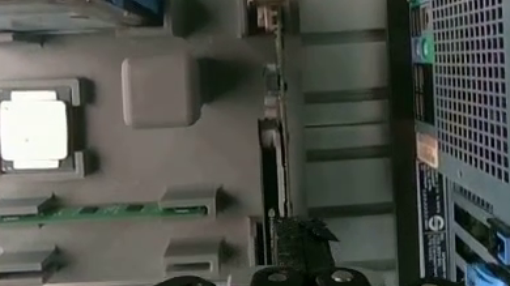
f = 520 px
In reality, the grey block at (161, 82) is 3 cm wide.
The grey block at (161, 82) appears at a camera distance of 20 cm.
